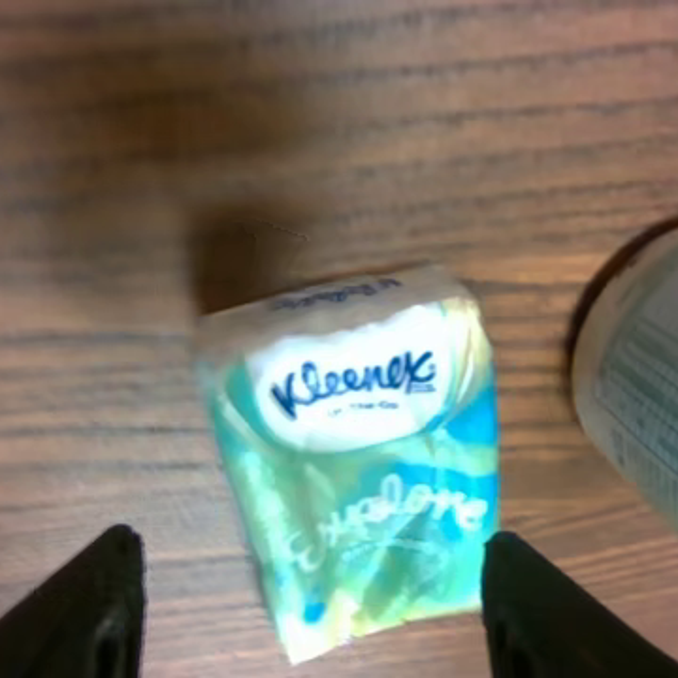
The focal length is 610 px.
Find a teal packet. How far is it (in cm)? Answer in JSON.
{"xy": [345, 368], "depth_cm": 10.7}
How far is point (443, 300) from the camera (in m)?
0.109
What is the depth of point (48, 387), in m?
0.125
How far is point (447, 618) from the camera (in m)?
0.174
